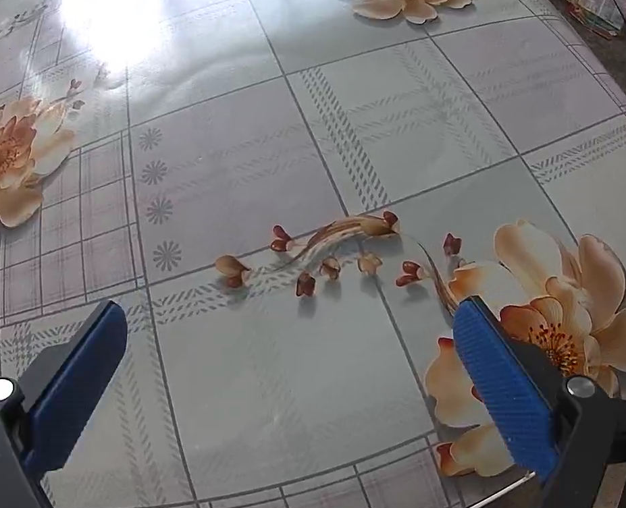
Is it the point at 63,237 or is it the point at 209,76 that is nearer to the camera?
the point at 63,237

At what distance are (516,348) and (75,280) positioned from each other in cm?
19.2

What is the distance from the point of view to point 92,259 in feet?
0.617

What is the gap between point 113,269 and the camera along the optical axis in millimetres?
186

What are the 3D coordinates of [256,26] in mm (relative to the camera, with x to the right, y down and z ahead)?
(-37, -150, 245)

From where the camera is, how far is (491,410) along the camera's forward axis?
0.090 meters

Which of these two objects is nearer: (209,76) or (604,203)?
(604,203)

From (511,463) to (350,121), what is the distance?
182 millimetres

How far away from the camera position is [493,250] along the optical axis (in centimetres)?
17.7

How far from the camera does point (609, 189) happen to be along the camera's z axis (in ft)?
0.598

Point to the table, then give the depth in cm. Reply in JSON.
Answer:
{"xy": [236, 113], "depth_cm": 21.7}

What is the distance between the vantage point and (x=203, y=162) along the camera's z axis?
205 mm

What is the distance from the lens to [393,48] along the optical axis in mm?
229

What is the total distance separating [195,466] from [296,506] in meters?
0.043

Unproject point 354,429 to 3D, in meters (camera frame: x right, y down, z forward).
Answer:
(0.016, 0.069, 0.152)

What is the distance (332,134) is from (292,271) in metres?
0.076

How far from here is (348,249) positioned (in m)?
0.183

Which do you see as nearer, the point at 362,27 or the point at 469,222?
the point at 469,222
